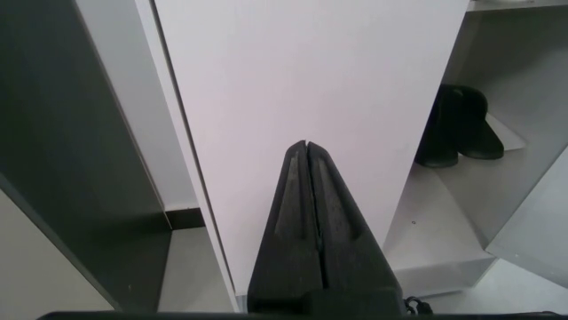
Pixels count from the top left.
Q1. How far does the point at column 293, row 129 lie from the point of view of this shot?
A1. approx. 12.1 inches

Q2. How far does the point at column 527, row 180 lie from the point of view of this shot?
A2. approx. 18.2 inches

Q3. How far does the point at column 66, row 276 lie from the point of view of this shot?
A3. approx. 16.6 inches

Q4. How far does the point at column 250, row 151 lie from the point of view of this shot?
A4. approx. 12.6 inches

Q5. How far does the point at column 93, row 91 lie from the point of view of this shot?
A5. approx. 18.9 inches

Q6. How far does the point at column 18, row 20 lie from the point of view of this shot?
A6. approx. 13.2 inches

